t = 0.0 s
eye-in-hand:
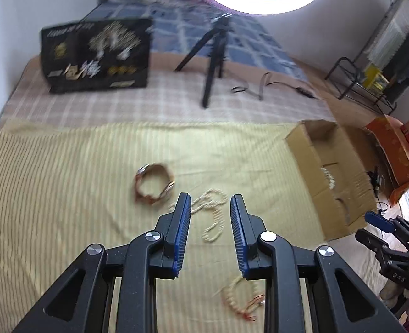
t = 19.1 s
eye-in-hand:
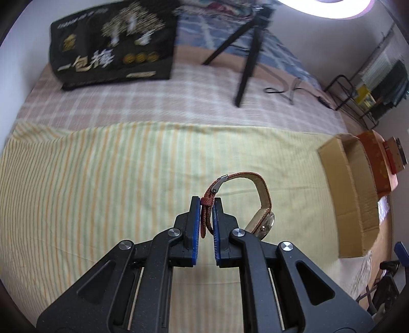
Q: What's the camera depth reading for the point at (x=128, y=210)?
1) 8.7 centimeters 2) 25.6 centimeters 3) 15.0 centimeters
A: 3) 15.0 centimeters
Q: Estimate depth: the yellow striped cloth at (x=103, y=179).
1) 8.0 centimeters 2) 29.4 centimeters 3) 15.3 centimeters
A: 3) 15.3 centimeters
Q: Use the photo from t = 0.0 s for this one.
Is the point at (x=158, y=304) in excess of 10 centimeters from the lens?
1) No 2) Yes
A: 2) Yes
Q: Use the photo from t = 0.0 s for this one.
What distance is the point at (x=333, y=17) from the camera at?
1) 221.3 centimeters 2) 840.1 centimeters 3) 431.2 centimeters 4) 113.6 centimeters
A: 4) 113.6 centimeters
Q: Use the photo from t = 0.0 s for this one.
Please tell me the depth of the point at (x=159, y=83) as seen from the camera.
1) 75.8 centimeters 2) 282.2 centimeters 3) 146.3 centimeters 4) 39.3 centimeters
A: 4) 39.3 centimeters
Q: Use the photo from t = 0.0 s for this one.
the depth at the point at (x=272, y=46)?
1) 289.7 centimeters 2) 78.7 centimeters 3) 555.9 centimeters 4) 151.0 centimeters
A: 2) 78.7 centimeters
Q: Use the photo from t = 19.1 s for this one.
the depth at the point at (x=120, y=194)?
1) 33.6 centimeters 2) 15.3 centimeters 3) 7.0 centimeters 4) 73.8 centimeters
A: 2) 15.3 centimeters
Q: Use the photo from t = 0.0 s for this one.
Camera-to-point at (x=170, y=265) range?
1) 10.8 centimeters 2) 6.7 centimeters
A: 2) 6.7 centimeters
